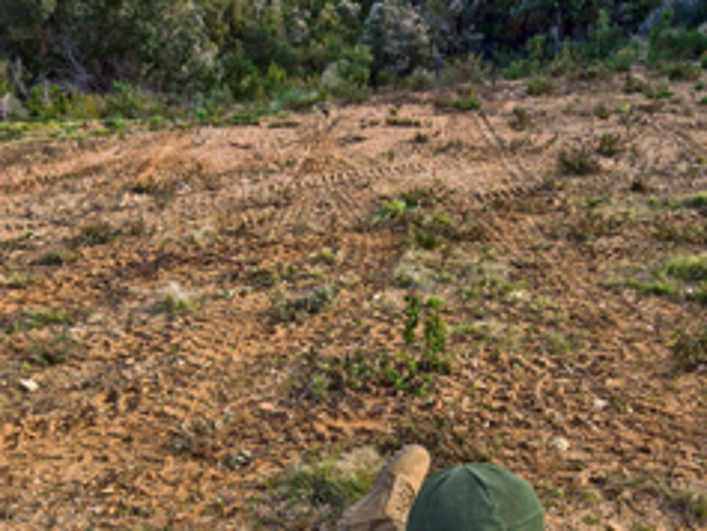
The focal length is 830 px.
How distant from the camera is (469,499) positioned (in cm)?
193

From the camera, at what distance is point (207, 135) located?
38.9 feet

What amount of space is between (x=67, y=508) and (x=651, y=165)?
7.79 metres

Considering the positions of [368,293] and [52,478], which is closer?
[52,478]

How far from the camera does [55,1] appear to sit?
651 inches

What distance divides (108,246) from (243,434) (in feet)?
12.2

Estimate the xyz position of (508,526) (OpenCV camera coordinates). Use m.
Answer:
(0.38, 0.63, 1.92)

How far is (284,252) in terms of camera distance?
734 cm

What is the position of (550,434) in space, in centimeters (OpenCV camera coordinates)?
(106, 92, 435)

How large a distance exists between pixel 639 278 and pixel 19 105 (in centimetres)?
1123

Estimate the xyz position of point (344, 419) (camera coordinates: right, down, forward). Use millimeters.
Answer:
(-45, 873, 4577)

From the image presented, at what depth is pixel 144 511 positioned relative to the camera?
385 cm

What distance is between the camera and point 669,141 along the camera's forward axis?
10630mm

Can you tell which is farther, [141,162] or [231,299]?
[141,162]

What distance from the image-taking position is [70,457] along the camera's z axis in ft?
14.3

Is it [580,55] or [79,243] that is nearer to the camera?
[79,243]

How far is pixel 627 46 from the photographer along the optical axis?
18.1m

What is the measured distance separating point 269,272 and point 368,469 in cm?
305

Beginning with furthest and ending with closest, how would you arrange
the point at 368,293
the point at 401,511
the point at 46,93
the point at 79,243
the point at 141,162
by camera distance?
1. the point at 46,93
2. the point at 141,162
3. the point at 79,243
4. the point at 368,293
5. the point at 401,511

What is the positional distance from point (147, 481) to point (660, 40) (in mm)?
16541

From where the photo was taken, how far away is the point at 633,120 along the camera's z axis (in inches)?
466

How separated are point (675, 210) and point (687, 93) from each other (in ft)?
20.9

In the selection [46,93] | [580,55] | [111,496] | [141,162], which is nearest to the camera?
[111,496]
